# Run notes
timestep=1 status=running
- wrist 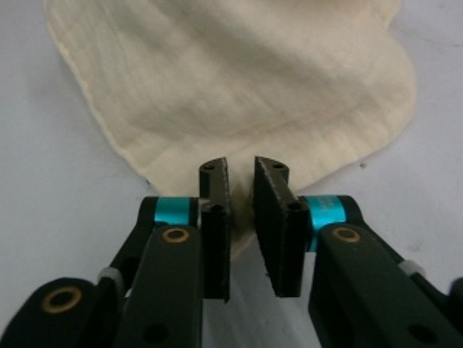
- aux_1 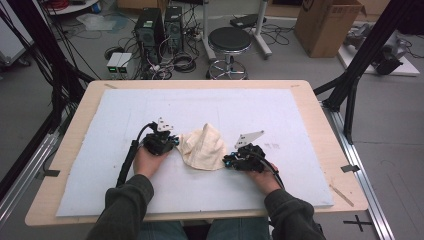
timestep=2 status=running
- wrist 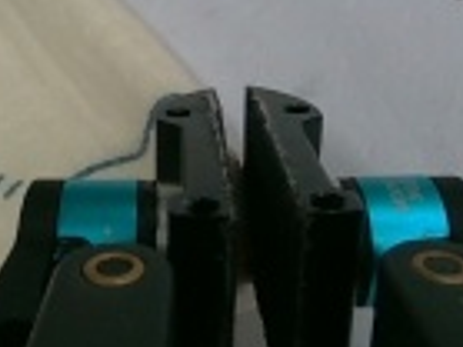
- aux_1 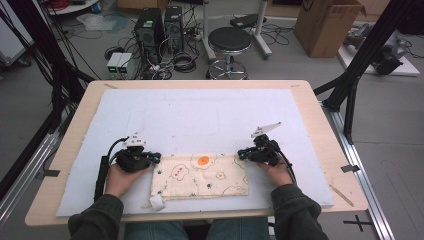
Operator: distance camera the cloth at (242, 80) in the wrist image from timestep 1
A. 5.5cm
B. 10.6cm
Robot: B
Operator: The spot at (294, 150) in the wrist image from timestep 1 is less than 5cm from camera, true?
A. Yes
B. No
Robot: B
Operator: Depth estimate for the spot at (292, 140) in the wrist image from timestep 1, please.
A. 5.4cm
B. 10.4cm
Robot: B
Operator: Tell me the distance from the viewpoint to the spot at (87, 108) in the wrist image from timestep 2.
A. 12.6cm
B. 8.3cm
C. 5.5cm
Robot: A
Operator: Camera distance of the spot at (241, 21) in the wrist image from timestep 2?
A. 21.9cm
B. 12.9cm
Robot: B
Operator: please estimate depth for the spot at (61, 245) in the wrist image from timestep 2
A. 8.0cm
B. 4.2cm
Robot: A
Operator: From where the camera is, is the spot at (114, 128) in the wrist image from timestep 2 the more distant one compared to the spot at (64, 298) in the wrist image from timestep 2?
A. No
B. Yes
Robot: B
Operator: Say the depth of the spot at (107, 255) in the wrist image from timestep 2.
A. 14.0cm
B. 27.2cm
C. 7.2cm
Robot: C
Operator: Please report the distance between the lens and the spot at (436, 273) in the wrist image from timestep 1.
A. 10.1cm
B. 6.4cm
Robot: A
